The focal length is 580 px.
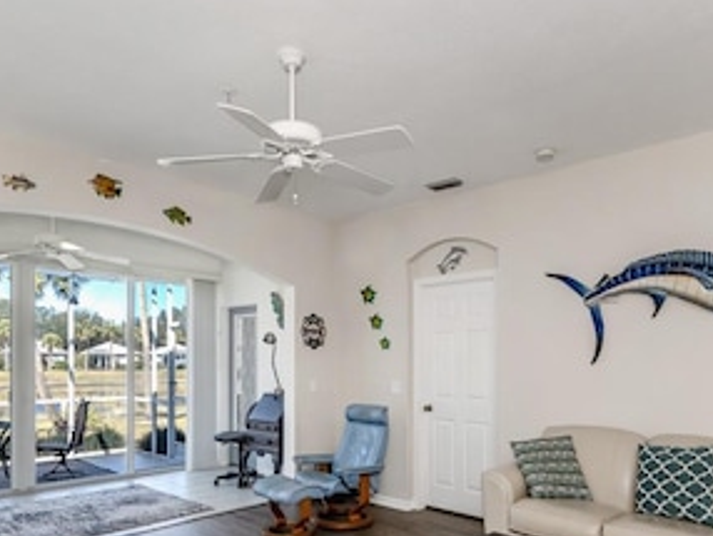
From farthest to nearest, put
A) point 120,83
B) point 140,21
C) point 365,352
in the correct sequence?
point 365,352
point 120,83
point 140,21

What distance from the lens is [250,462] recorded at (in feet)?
22.6

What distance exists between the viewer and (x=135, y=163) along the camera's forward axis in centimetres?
466

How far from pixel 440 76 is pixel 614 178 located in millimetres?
1969

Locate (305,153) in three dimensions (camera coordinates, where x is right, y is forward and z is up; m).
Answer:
(-0.26, 2.91, 0.51)

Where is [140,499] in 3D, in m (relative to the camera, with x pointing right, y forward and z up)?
(-2.22, 5.48, -2.41)

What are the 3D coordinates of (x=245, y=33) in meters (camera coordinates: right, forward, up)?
(-0.53, 2.91, 1.04)

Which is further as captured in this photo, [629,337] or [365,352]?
[365,352]

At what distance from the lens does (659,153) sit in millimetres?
4404

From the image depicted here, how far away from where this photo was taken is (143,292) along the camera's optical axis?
7175mm

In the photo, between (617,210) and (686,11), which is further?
(617,210)

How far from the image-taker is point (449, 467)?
5.30 metres

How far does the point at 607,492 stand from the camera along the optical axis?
151 inches

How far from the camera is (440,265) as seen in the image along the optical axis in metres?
5.63

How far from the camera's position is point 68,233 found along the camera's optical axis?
21.1 ft

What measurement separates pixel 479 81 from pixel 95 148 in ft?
8.91

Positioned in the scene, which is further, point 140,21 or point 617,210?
point 617,210

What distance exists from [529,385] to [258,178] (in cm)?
285

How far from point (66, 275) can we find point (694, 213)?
6.11m

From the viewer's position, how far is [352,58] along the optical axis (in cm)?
313

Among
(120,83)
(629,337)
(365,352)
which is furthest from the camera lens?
(365,352)

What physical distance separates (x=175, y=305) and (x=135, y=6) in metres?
5.22

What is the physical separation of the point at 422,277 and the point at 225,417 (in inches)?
134
